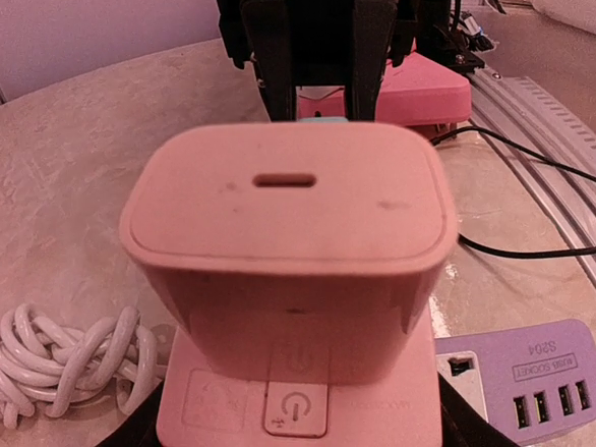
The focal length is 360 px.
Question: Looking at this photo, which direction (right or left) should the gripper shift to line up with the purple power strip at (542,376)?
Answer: right

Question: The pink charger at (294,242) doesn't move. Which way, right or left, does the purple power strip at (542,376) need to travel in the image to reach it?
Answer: left

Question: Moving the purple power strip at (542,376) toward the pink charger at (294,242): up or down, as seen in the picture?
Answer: up

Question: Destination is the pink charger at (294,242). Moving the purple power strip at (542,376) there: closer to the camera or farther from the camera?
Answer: closer

